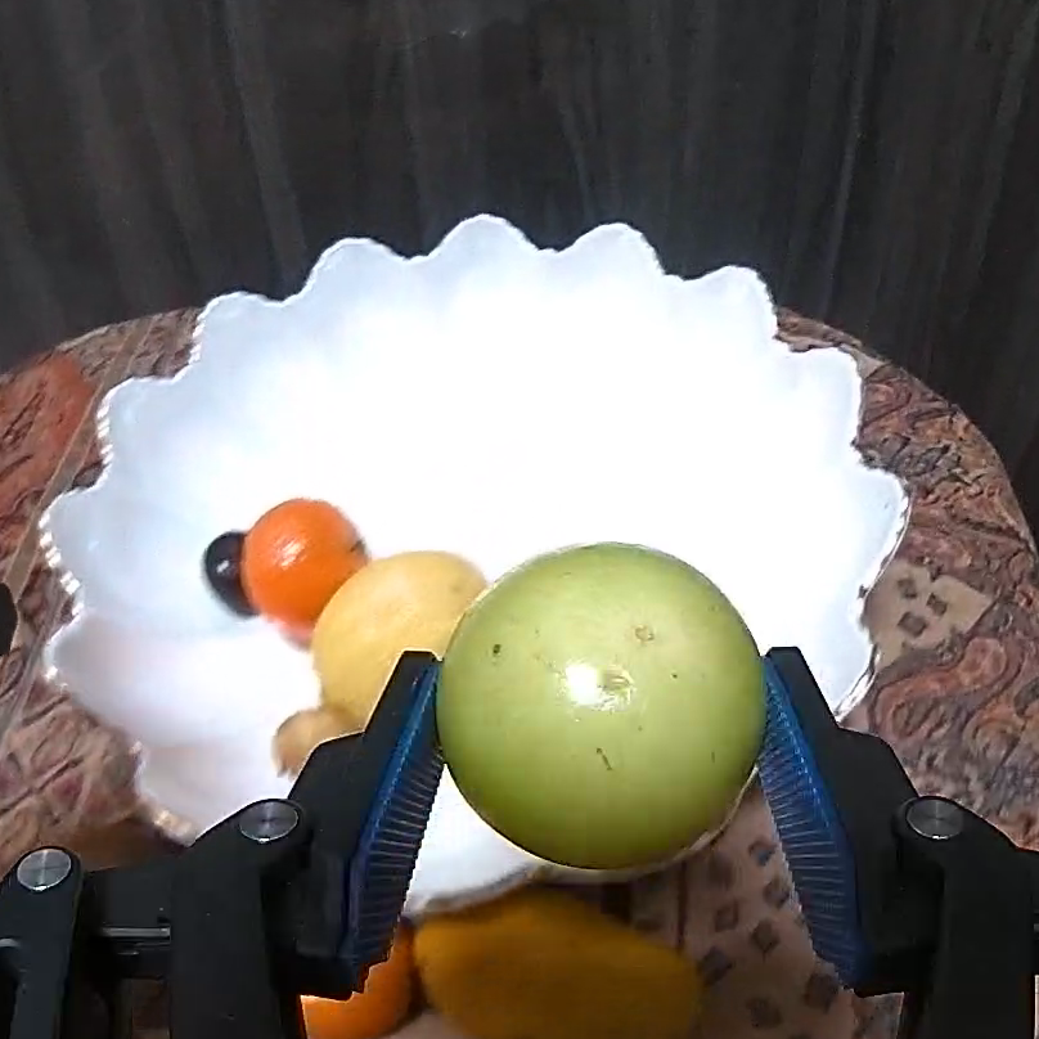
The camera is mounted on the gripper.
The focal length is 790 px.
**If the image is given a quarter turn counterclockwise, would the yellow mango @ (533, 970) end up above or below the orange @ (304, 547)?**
above

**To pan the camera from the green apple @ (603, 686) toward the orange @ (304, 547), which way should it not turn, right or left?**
right

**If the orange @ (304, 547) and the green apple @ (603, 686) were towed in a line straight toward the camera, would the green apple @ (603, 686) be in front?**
yes

